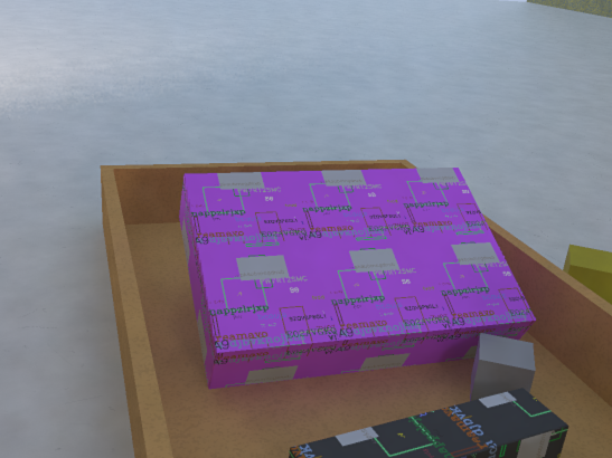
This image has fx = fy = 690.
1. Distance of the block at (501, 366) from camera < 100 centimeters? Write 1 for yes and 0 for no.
1
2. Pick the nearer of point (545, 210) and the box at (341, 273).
The box at (341, 273) is closer.
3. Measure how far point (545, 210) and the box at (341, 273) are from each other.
approx 54.7 centimeters
